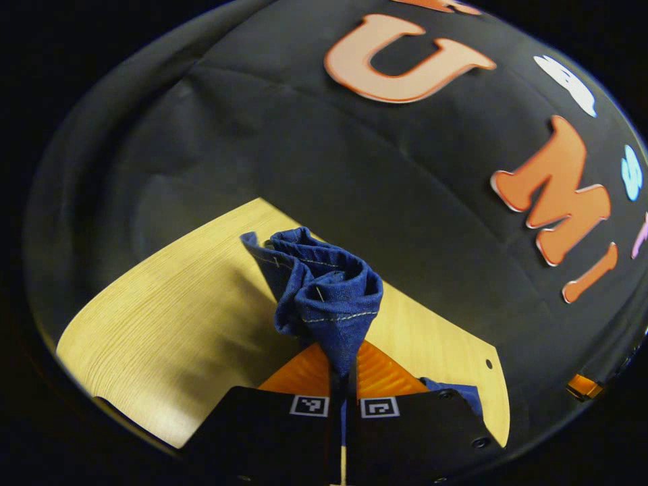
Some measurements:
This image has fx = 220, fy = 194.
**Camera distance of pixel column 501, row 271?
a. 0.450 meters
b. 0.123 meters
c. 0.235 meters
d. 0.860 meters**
a.

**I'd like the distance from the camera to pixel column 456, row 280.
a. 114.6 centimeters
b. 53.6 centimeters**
b.

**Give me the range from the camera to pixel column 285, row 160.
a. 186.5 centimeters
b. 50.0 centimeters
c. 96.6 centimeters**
b.

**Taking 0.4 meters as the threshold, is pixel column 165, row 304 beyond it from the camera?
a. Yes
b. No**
b.

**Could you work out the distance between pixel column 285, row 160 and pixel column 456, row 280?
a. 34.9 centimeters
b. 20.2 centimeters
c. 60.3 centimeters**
c.

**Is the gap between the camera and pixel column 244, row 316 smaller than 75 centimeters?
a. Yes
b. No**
a.

